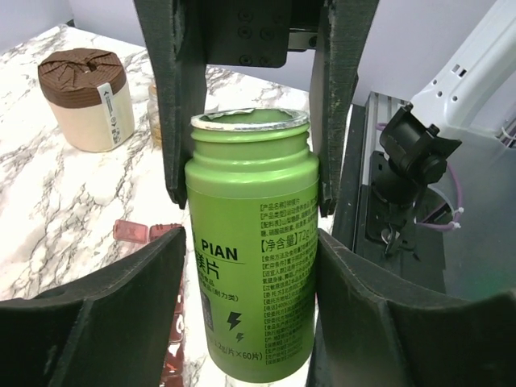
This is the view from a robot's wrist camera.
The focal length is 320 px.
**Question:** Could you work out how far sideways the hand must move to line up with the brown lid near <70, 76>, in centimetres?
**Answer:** For the brown lid near <70, 76>: 24.4 centimetres to the left.

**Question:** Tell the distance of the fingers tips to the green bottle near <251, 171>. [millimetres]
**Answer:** About 61 millimetres straight-line.

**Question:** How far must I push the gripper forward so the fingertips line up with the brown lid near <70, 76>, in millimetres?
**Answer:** I'd say 307 millimetres.

